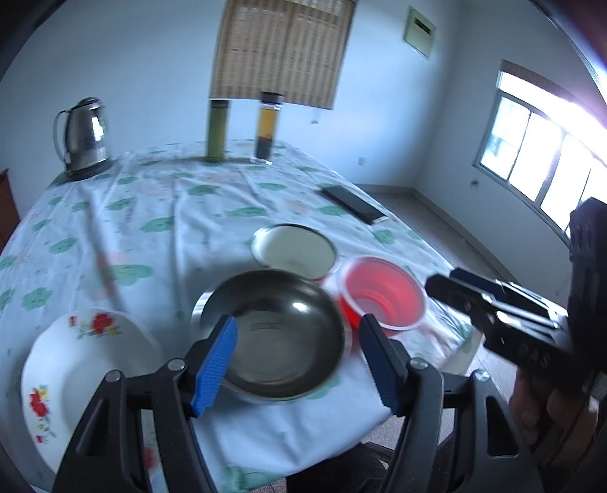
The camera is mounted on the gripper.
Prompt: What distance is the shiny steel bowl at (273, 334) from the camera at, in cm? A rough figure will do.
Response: 21 cm or so.

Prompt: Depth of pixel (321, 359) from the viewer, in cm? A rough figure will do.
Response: 18 cm.

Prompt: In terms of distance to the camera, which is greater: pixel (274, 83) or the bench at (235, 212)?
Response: Pixel (274, 83) is further.

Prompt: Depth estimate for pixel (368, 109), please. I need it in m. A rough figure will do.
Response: It's about 2.07 m away.

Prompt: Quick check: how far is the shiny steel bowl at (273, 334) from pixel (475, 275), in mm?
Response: Around 190 mm, point to point.

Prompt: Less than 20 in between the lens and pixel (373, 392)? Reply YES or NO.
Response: YES

